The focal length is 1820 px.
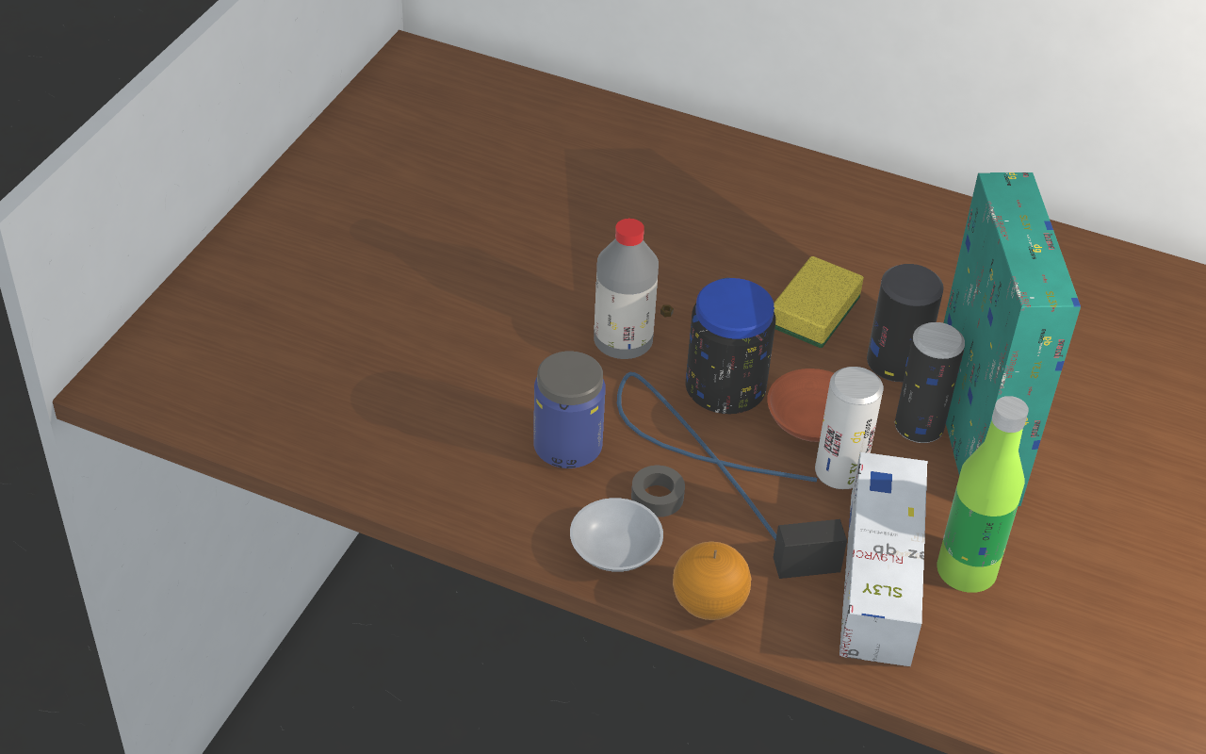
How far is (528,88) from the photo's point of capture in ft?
7.74

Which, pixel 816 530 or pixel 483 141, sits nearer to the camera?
pixel 816 530

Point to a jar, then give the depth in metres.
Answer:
(569,409), 1.824 metres

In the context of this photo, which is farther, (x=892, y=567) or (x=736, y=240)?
(x=736, y=240)

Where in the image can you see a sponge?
(817, 301)

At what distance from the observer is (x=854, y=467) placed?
1857mm

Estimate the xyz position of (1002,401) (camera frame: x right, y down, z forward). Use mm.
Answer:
(365, 22, 1657)

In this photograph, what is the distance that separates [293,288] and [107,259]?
0.22 metres

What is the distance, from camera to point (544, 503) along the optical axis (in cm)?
185.5

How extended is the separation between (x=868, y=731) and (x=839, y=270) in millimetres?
868

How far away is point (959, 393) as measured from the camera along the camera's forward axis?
189.6cm

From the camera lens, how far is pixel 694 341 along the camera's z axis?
190.7 cm

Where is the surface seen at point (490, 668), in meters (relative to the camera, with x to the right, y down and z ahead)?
(-0.168, 0.435, 2.708)

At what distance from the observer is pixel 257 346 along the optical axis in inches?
78.86

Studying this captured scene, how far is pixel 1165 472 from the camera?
1917 millimetres

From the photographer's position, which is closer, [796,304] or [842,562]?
[842,562]

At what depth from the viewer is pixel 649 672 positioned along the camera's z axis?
106.82 inches

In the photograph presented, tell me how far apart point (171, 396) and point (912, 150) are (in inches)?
37.31

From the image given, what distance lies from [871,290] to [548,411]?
1.559 ft
